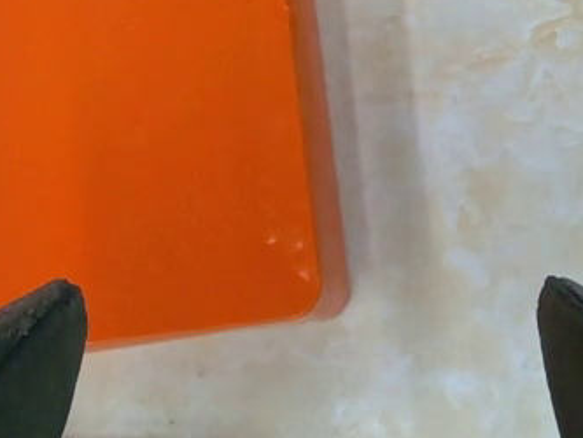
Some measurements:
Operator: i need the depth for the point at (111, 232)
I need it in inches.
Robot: About 13.6 inches.
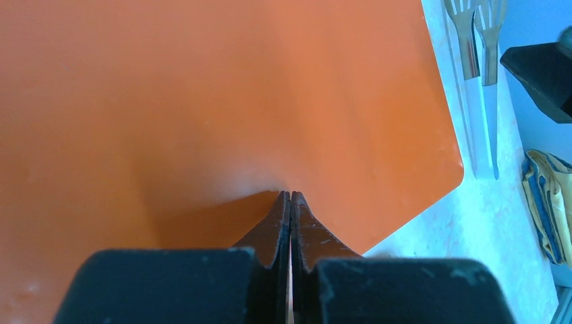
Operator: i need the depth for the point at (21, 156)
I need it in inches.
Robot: About 3.8 inches.
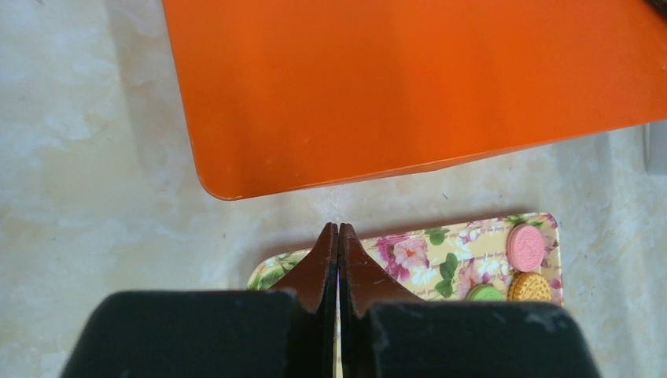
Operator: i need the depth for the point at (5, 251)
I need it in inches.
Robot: About 6.8 inches.
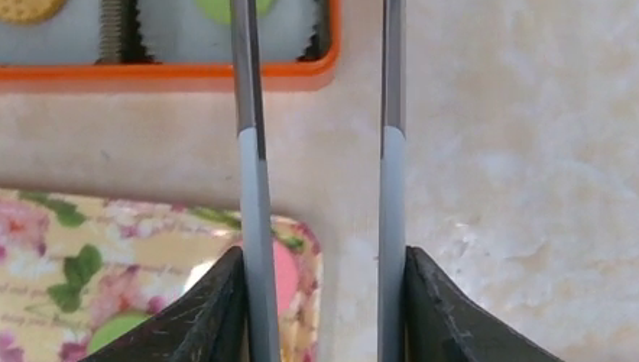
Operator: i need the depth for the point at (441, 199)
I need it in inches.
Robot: About 13.5 inches.
